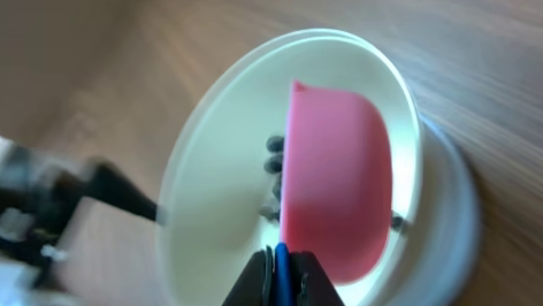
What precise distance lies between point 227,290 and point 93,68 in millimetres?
777

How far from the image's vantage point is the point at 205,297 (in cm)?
21.2

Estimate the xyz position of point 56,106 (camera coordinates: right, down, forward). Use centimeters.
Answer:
(-49.6, -10.9, 87.2)

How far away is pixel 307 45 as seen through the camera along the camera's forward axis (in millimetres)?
208

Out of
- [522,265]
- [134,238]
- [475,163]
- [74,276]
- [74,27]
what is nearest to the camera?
[522,265]

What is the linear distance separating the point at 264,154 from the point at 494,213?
0.15 m

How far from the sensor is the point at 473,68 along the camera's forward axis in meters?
0.24

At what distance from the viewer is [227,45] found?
471mm

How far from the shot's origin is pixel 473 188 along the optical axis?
0.21 metres

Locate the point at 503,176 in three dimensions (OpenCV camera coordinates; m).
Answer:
(0.133, 0.013, 0.208)

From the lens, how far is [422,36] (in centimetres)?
27.5

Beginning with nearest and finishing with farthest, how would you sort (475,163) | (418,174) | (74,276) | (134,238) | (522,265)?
(418,174)
(522,265)
(475,163)
(134,238)
(74,276)

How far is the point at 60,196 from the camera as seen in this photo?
232 millimetres

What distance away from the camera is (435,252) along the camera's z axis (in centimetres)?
18.6

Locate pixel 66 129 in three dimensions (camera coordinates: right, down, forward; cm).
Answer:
(-44.6, -5.2, 82.3)

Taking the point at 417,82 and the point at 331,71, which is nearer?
the point at 331,71

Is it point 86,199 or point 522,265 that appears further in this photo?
point 86,199

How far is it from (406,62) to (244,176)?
0.15m

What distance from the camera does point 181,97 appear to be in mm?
506

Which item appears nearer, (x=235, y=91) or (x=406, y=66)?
(x=235, y=91)

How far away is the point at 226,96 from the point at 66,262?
480mm

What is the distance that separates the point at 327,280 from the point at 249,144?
0.637 ft

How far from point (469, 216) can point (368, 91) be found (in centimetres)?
8.6
